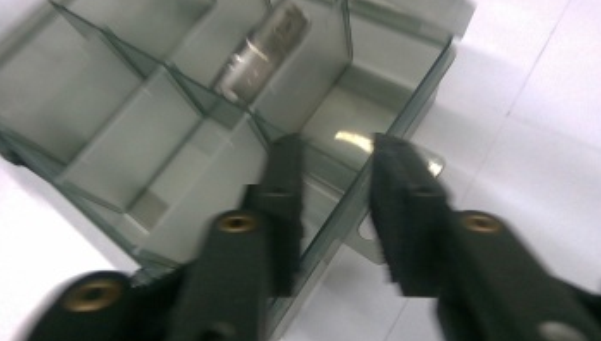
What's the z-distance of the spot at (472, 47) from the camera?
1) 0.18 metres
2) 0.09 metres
1
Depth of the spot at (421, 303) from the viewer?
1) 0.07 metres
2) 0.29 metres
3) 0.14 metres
3
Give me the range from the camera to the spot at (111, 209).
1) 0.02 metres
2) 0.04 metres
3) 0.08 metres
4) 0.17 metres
4
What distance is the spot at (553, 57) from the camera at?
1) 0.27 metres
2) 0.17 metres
2
